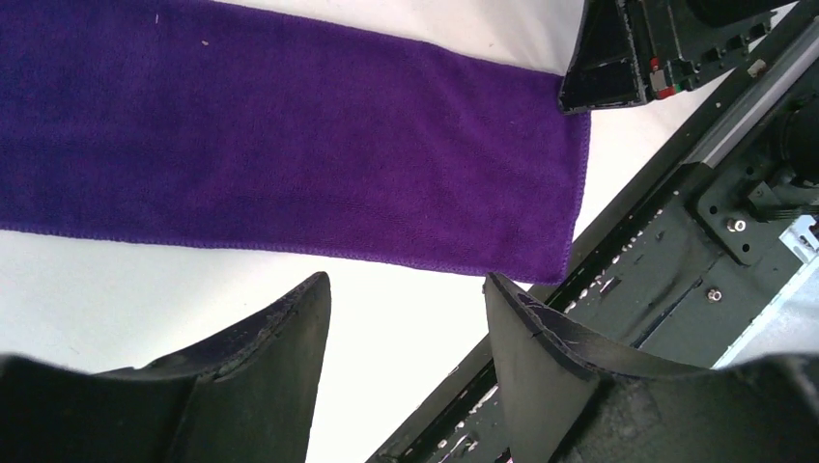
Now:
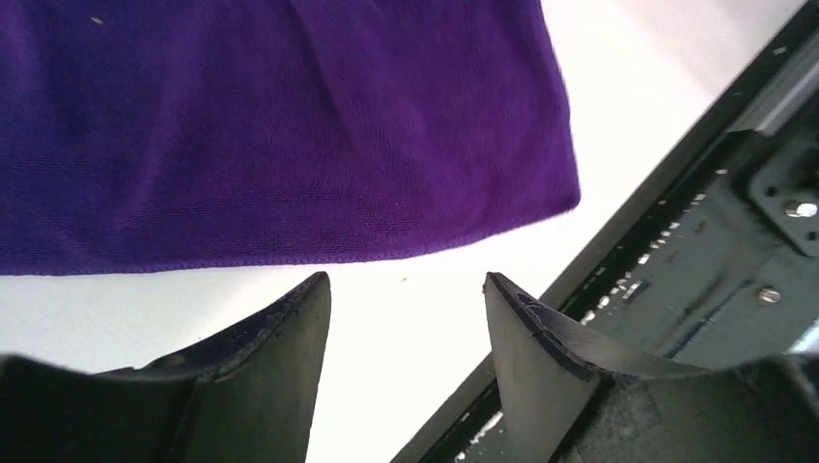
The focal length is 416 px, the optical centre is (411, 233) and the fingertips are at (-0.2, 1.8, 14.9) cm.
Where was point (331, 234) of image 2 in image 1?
[365, 236]
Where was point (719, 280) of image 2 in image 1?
[675, 280]
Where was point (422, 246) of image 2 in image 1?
[435, 261]
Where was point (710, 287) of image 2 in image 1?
[669, 286]
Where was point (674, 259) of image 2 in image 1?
[640, 261]
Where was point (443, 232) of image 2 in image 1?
[456, 256]
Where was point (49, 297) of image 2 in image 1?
[121, 261]
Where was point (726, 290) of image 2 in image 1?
[682, 289]
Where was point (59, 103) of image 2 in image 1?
[163, 102]
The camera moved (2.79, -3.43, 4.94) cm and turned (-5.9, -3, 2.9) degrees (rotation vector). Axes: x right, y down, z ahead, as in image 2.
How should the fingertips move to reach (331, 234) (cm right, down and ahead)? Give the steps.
Same point in image 1: (365, 236)
Lens distortion: small
Without the rotation = (365, 236) rotated by (5.9, 3, -2.9) degrees = (386, 195)
Parallax in x = 386 − 331 = 55 px
Pixels from centre = 386 − 411 = -25 px
Depth = (focal length × move right − pixels from centre × move ahead) / parallax = (416 × 2.79 − (-25) × 4.94) / 55 = (1160.64 − (-123.5)) / 55 = 1284.14 / 55 = 23.3 cm
Right of the camera = (x − centre x) × depth / focal length = (331 − 411) × 23.3 / 416 = -4.5 cm
Down from the camera = (y − centre y) × depth / focal length = (234 − 233) × 23.3 / 416 = 0.1 cm
Offset = (right, down, depth) − fingertips = (-4.5, 0.1, 23.3) − (-0.2, 1.8, 14.9) = (-4.3, -1.7, 8.4) cm
Is that point where the fingertips would close? no
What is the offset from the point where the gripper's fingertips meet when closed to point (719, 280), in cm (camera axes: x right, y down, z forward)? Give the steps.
Same point in image 1: (675, 280)
Lens distortion: small
Without the rotation = (675, 280) rotated by (5.9, 3, -2.9) degrees = (706, 224)
Parallax in y = 224 − 280 = -56 px
Pixels from centre = 224 − 233 = -9 px
Depth = (focal length × move down − pixels from centre × move ahead) / parallax = (416 × (-3.43) − (-9) × 4.94) / (-56) = (-1426.88 − (-44.46)) / (-56) = -1382.42 / (-56) = 24.7 cm
Right of the camera = (x − centre x) × depth / focal length = (719 − 411) × 24.7 / 416 = 18.3 cm
Down from the camera = (y − centre y) × depth / focal length = (280 − 233) × 24.7 / 416 = 2.8 cm
Offset = (right, down, depth) − fingertips = (18.3, 2.8, 24.7) − (-0.2, 1.8, 14.9) = (18.5, 1.0, 9.8) cm
Is that point where the fingertips would close? no
